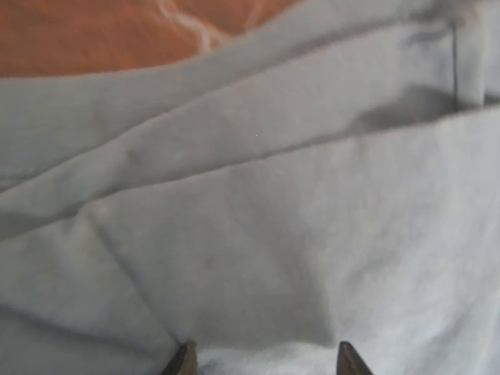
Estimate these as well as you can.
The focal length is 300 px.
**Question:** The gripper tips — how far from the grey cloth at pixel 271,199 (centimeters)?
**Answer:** That's about 5 centimeters.

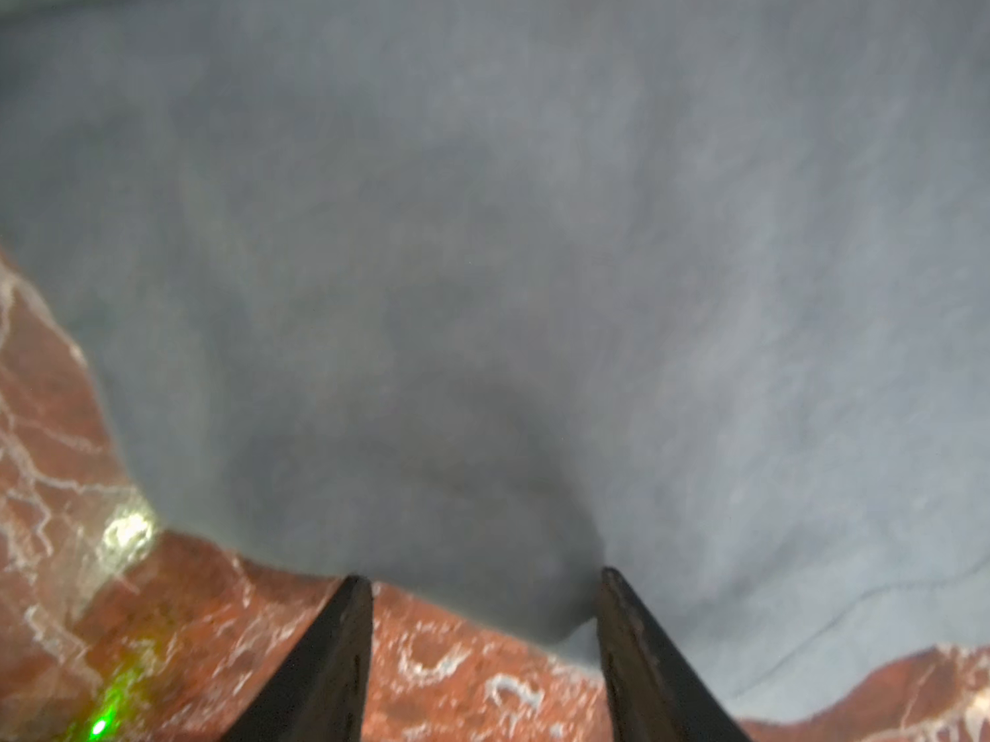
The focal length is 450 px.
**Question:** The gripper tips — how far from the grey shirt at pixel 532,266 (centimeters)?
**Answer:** That's about 7 centimeters.

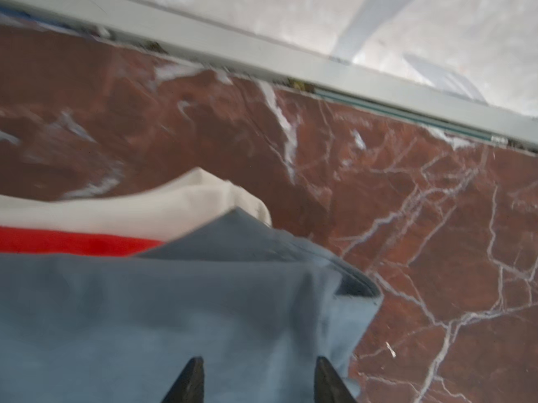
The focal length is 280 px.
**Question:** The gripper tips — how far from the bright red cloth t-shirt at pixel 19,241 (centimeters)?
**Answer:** That's about 12 centimeters.

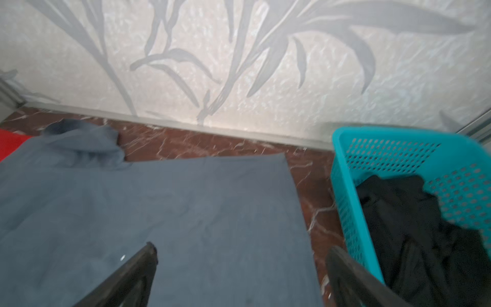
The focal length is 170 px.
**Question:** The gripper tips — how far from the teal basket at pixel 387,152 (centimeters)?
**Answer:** That's about 40 centimeters.

